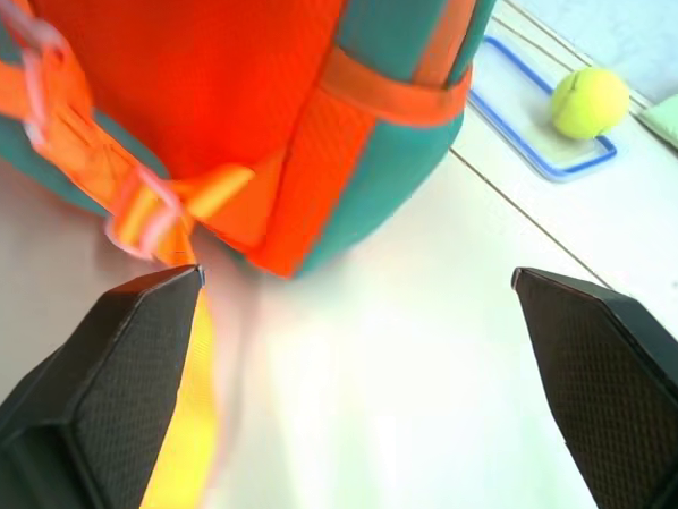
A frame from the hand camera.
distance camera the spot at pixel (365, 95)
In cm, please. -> 12.5 cm.
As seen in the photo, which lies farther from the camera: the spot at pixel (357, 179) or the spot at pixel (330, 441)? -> The spot at pixel (330, 441).
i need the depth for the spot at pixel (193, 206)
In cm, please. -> 14.9 cm.
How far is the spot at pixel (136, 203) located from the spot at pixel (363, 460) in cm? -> 13.9 cm.
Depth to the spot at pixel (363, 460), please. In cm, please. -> 19.1 cm.
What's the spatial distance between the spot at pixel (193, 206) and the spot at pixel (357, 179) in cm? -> 5.6 cm.
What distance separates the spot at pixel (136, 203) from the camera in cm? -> 14.3 cm.
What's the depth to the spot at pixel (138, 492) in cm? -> 7.0 cm.
